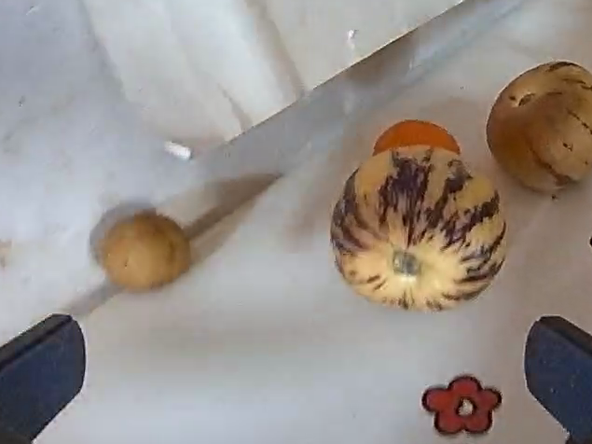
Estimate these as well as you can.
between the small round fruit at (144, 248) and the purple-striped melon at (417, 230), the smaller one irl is the small round fruit.
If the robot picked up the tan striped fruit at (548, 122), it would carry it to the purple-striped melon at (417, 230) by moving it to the left in the frame.
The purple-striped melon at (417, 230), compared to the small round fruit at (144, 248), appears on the right side in the image.
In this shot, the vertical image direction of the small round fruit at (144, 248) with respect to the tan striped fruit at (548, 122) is down.
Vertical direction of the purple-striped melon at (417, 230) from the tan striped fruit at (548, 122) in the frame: down
